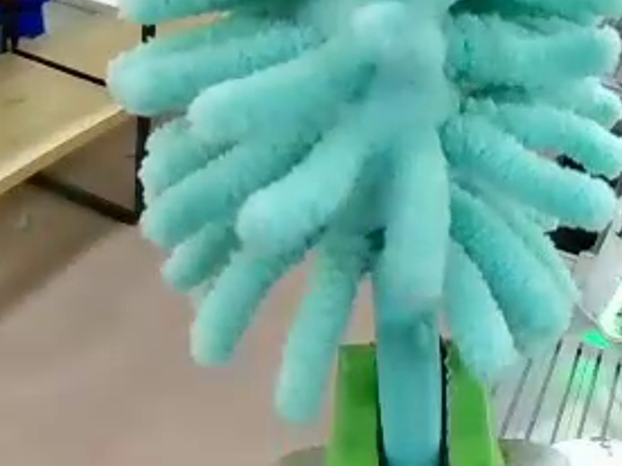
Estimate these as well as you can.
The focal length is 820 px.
**Estimate, in the real 3D scene, the distance from point column 393, row 233 to point column 294, row 111. A rough figure will do.**
roughly 19 millimetres

**Estimate, in the real 3D scene, the distance from point column 262, row 70 to point column 341, row 196. A rough figure will do.**
roughly 18 millimetres

**Estimate, in the real 3D scene, the distance from point column 442, row 55 to point column 339, row 253. A rough figure will do.**
roughly 28 millimetres

